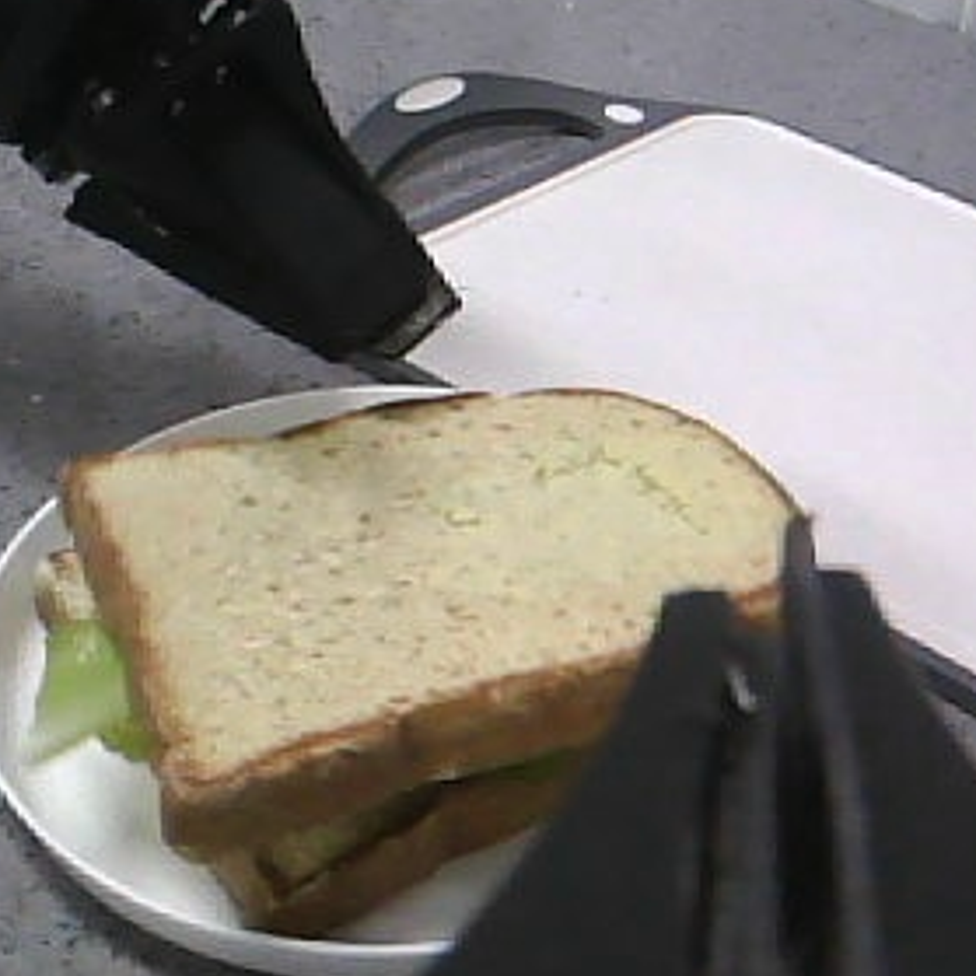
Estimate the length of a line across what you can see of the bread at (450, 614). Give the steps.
Real size ~ 13.8 cm
Endpoints: (142, 711), (792, 507)
Size in the image = sqrt((792 - 142)**2 + (711 - 507)**2) = 681 px
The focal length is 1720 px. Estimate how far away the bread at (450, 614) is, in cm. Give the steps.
Distance from the camera = focal length * real size / size in the image = 1720 * 13.8 / 681 = 34.9 cm
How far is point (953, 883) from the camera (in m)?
0.077
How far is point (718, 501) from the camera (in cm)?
37.8
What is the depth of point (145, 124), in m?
0.372
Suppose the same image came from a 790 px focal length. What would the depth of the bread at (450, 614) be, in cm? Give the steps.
Distance from the camera = focal length * real size / size in the image = 790 * 13.8 / 681 = 16.0 cm
